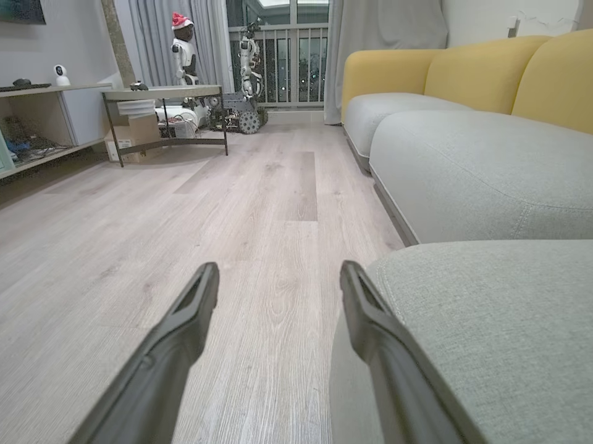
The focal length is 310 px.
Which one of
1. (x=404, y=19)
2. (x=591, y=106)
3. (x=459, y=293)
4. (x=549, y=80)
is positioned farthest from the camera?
(x=404, y=19)

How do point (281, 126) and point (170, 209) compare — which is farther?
point (281, 126)

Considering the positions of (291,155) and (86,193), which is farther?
(291,155)

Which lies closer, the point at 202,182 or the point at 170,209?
the point at 170,209

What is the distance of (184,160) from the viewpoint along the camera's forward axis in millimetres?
2097

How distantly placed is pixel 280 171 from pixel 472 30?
72.25 inches

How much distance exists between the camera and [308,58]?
3.356 metres

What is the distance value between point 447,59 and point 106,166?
2343 mm

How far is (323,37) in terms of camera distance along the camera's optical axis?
327.8 centimetres

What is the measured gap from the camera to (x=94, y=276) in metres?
0.897

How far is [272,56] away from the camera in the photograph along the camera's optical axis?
3361 mm

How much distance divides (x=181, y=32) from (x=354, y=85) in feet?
5.530

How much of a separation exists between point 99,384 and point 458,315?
0.653 m

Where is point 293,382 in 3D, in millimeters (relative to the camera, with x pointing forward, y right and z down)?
(590, -6, 307)

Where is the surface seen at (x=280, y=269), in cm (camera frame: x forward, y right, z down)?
(92.5, -4.9, 14.4)

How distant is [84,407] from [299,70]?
3.533 m

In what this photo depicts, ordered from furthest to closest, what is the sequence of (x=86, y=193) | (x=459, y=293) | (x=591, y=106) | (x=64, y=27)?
(x=64, y=27) > (x=86, y=193) > (x=591, y=106) > (x=459, y=293)

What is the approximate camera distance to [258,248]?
103.5cm

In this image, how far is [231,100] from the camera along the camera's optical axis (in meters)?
2.900

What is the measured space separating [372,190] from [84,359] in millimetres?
1270

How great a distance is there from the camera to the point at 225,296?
2.680ft

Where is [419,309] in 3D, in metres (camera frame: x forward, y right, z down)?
(0.279, 0.108, 0.077)

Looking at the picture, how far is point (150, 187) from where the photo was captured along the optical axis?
5.266ft
